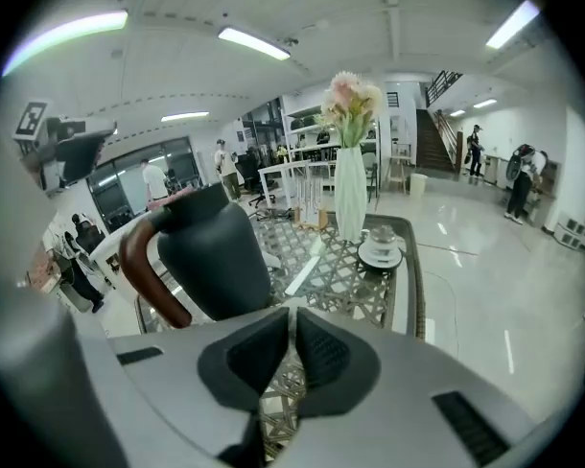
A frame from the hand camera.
Ranking pixel (309, 247) and pixel (371, 166) by distance from the camera, which comes out farther?
Answer: pixel (371, 166)
ok so pixel (204, 123) and pixel (414, 148), which one is further away from the camera in this shot
Answer: pixel (204, 123)
what is distance of pixel (381, 150) to the camera
Answer: approximately 7.6 feet
How much deeper does pixel (403, 205) sit in the image than pixel (300, 236)?
Answer: approximately 4.8 feet
